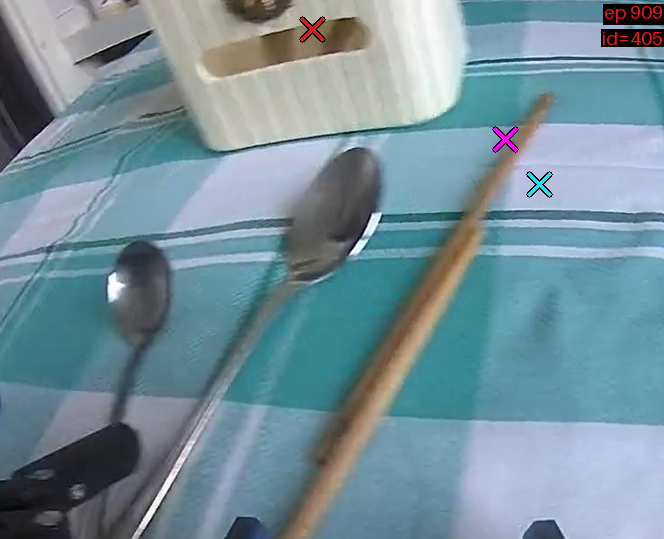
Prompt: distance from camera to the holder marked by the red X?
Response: Estimated at 27 centimeters.

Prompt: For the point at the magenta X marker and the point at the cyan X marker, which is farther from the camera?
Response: The farther one is the point at the magenta X marker.

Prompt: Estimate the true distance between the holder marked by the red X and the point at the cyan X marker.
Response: Just about 14 centimeters.

